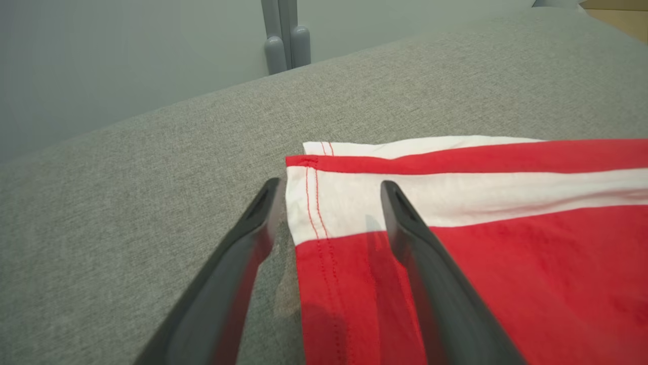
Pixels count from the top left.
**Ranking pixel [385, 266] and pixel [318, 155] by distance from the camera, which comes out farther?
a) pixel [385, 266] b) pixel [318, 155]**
b) pixel [318, 155]

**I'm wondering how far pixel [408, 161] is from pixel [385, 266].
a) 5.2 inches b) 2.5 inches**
b) 2.5 inches

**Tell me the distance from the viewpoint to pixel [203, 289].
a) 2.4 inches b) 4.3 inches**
a) 2.4 inches

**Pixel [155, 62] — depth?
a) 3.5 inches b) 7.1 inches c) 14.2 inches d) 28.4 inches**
c) 14.2 inches

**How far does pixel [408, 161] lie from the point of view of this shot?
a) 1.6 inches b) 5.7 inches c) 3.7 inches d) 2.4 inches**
b) 5.7 inches

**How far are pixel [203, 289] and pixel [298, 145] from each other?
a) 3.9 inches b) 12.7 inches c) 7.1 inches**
a) 3.9 inches

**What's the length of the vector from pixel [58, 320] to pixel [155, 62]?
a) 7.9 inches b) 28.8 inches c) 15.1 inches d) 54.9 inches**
c) 15.1 inches

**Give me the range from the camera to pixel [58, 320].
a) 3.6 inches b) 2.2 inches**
a) 3.6 inches

